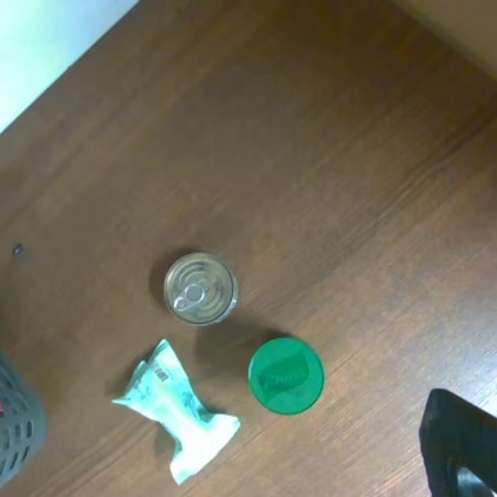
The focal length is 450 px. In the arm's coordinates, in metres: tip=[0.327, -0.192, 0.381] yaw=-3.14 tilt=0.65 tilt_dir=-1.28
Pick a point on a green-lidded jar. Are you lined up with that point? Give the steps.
Green-lidded jar: pixel (286, 372)
Going straight down, the gripper lands at: (272, 353)
Offset right in the picture ≈ 0.011 m
Offset up in the picture ≈ -0.015 m
Picture right, in the arm's axes = (cos(yaw), sin(yaw)) = (cos(-3.14), sin(-3.14)) = (-1.000, -0.002)
Picture up, in the arm's axes = (-sin(yaw), cos(yaw)) = (0.002, -1.000)
Move = offset right · picture right + offset up · picture up = 0.011 · (-1.000, -0.002) + (-0.015) · (0.002, -1.000) = (-0.011, 0.015) m
Target = tip + move = (0.327, -0.192) + (-0.011, 0.015) = (0.316, -0.177) m
Distance to move = √((-0.011)² + 0.015²) = 0.019 m
Lined up (within 0.02 m)? 0.019 < 0.02, so yes
